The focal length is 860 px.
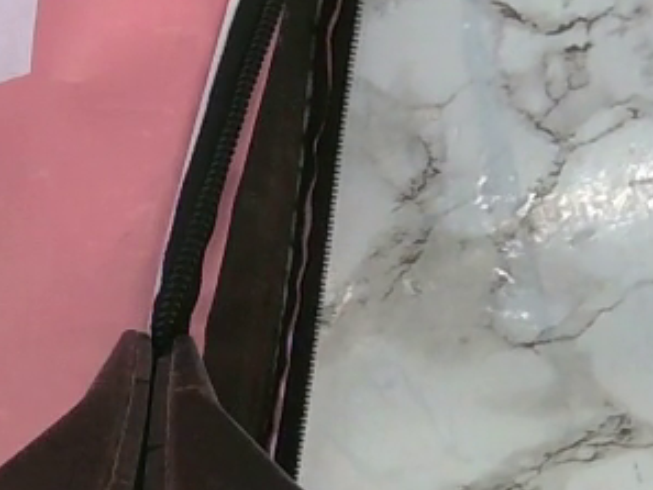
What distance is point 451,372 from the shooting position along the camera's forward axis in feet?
0.874

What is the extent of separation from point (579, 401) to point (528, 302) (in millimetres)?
36

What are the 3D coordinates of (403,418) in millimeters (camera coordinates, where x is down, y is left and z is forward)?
(53, -23, 270)

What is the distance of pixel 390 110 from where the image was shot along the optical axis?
24.5 centimetres

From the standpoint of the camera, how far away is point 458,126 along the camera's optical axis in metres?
0.247

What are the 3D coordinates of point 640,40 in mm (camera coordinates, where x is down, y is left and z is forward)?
(-55, -83, 244)

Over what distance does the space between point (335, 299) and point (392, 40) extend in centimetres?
7.6

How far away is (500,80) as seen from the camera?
244 millimetres

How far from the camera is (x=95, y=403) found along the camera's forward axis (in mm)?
105

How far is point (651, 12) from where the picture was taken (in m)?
0.242

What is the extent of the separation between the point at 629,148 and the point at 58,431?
0.653 feet

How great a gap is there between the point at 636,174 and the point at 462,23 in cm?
6.5

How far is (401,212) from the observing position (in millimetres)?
252

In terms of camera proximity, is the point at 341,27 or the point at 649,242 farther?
the point at 649,242

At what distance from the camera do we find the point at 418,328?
0.860ft

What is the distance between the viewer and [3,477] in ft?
0.266

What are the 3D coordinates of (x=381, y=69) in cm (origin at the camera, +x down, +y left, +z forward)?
(-4.8, -1.4, 24.2)

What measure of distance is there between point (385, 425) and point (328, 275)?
5.1 centimetres

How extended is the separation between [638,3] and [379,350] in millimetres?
119
